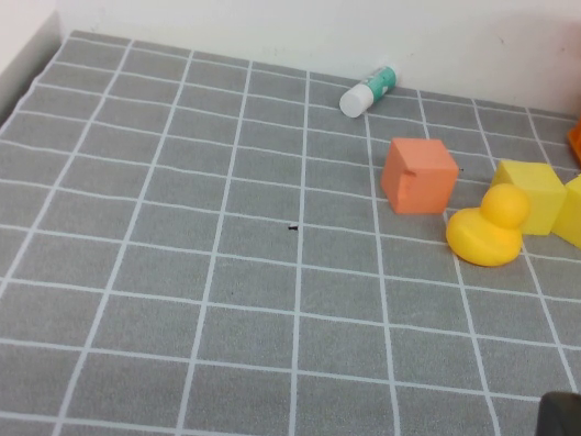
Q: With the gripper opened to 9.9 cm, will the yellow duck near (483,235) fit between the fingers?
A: Yes
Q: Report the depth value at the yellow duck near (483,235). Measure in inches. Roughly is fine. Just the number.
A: 17
